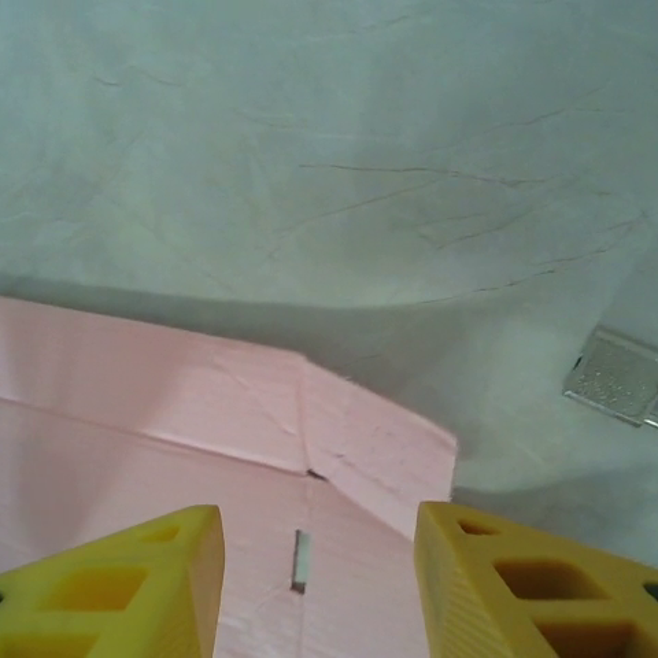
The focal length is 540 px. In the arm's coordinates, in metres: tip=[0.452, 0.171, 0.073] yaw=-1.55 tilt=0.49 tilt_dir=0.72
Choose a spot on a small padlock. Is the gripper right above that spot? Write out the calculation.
Small padlock: pixel (644, 387)
Spot straight below the gripper: (372, 459)
Offset right in the image ≈ 0.061 m
Offset up in the image ≈ 0.019 m
Image right, in the arm's axes = (cos(yaw), sin(yaw)) = (cos(-1.55), sin(-1.55)) = (0.021, -1.000)
Image up, in the arm's axes = (-sin(yaw), cos(yaw)) = (1.000, 0.021)
Move = offset right × image right + offset up × image up = 0.061 × (0.021, -1.000) + 0.019 × (1.000, 0.021) = (0.020, -0.061) m
Goal = tip + move = (0.452, 0.171) + (0.020, -0.061) = (0.472, 0.110) m
Distance to move = √(0.020² + (-0.061)²) = 0.064 m
Lined up (within 0.02 m)? 0.064 ≥ 0.02, so no
